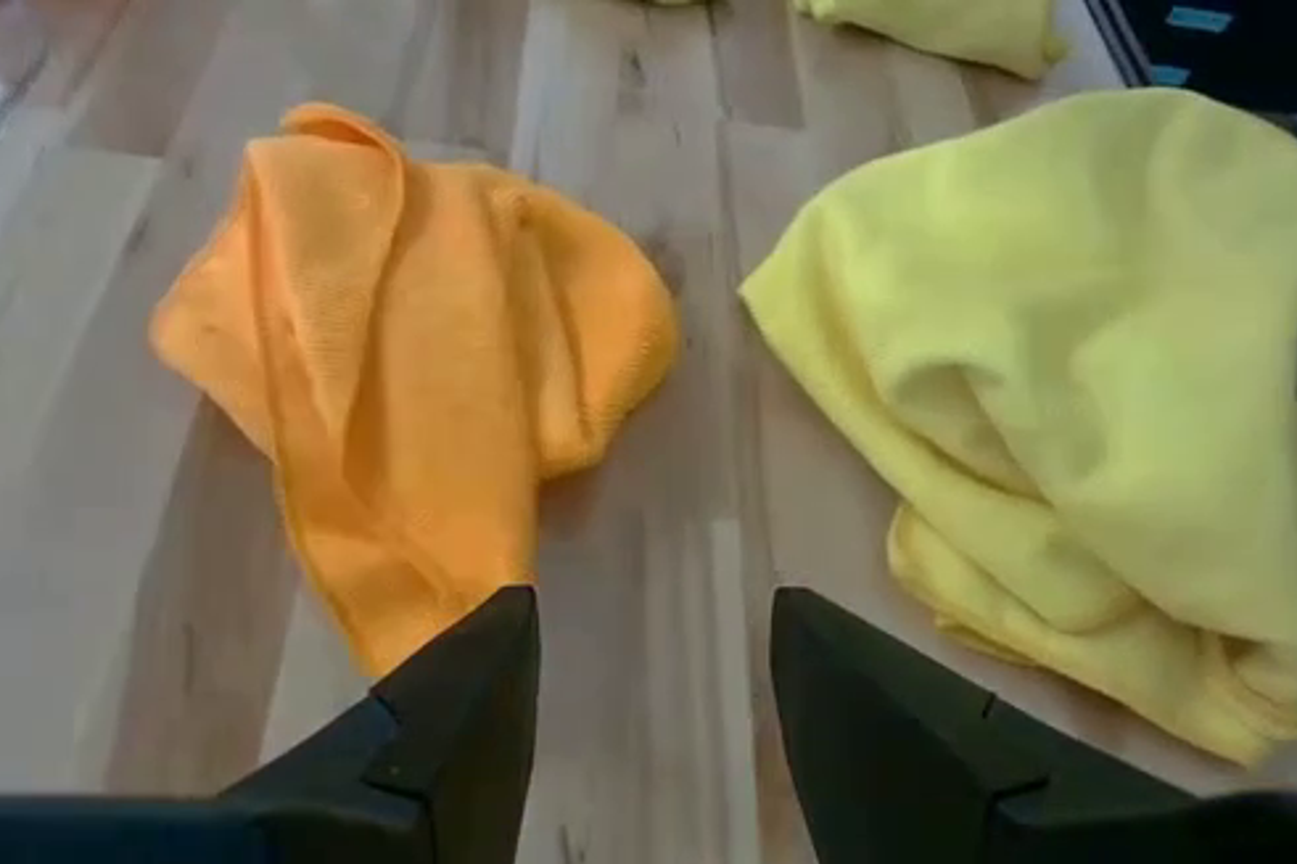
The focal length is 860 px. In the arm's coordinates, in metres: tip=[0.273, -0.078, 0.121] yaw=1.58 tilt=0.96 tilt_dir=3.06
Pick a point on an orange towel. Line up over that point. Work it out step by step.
Orange towel: at (408, 358)
Going straight down, the gripper lands at: (564, 853)
Gap right in the picture ≈ -0.053 m
Gap up in the picture ≈ 0.132 m
Picture right, in the arm's axes = (cos(yaw), sin(yaw)) = (cos(1.58), sin(1.58)) = (-0.009, 1.000)
Picture up, in the arm's axes = (-sin(yaw), cos(yaw)) = (-1.000, -0.009)
Move = gap right × picture right + gap up × picture up = -0.053 × (-0.009, 1.000) + 0.132 × (-1.000, -0.009) = (-0.132, -0.054) m
Goal = tip + move = (0.273, -0.078) + (-0.132, -0.054) = (0.141, -0.132) m
Distance to move = √((-0.132)² + (-0.054)²) = 0.143 m
Lined up before the move (within 0.02 m)? 0.143 ≥ 0.02, so no
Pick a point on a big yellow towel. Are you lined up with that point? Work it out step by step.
Big yellow towel: at (1084, 397)
Going straight down, the gripper lands at: (564, 853)
Gap right in the picture ≈ 0.136 m
Gap up in the picture ≈ 0.108 m
Picture right, in the arm's axes = (cos(yaw), sin(yaw)) = (cos(1.58), sin(1.58)) = (-0.009, 1.000)
Picture up, in the arm's axes = (-sin(yaw), cos(yaw)) = (-1.000, -0.009)
Move = gap right × picture right + gap up × picture up = 0.136 × (-0.009, 1.000) + 0.108 × (-1.000, -0.009) = (-0.109, 0.135) m
Goal = tip + move = (0.273, -0.078) + (-0.109, 0.135) = (0.164, 0.057) m
Distance to move = √((-0.109)² + 0.135²) = 0.174 m
Lined up (within 0.02 m)? 0.174 ≥ 0.02, so no
